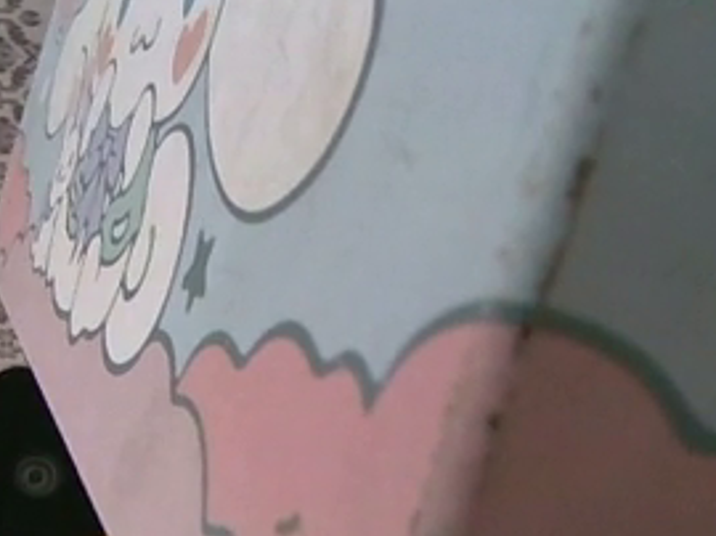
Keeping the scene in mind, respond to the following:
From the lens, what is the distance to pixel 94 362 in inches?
4.11

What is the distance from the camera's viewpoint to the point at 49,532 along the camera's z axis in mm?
184

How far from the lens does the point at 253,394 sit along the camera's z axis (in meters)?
0.070

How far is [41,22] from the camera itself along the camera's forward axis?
0.793 meters

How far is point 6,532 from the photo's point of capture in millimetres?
182
